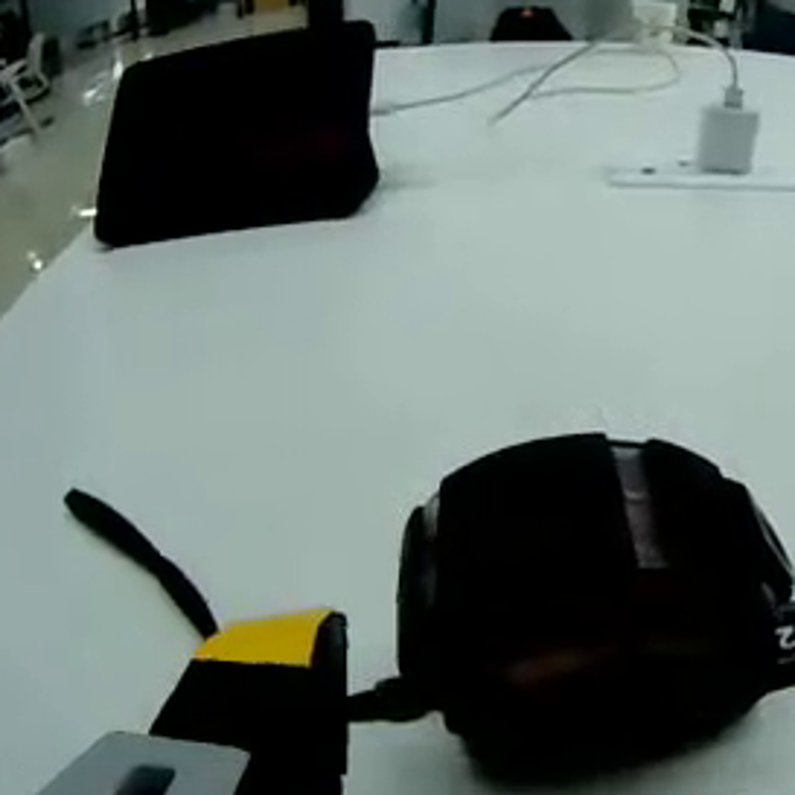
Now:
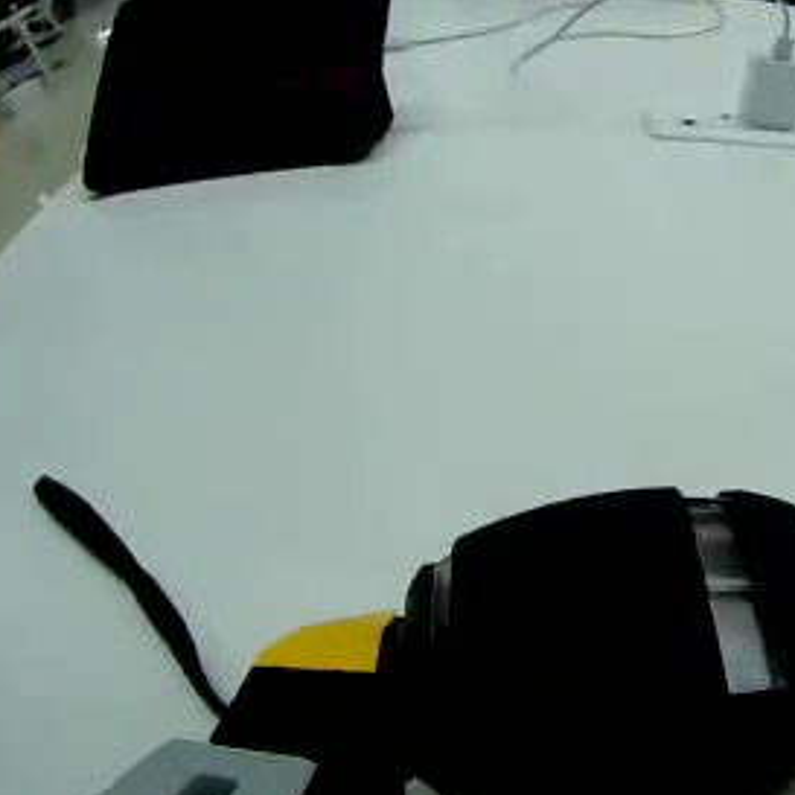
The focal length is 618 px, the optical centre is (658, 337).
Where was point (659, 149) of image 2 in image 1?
[624, 196]
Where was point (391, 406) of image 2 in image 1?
[385, 426]
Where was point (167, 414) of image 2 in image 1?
[185, 439]
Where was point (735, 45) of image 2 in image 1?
[691, 96]
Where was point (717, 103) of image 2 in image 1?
[676, 151]
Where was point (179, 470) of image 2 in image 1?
[198, 485]
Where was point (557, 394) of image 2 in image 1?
[529, 412]
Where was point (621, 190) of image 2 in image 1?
[587, 236]
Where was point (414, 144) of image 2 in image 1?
[401, 199]
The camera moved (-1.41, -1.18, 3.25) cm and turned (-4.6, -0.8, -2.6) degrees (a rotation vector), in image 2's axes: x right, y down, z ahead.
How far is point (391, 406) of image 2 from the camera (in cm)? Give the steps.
In image 1: (385, 426)
Lens distortion: too large to triangulate
Depth: about 20.8 cm
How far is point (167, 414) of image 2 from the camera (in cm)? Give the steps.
In image 1: (185, 439)
Lens distortion: too large to triangulate
Depth: about 18.7 cm
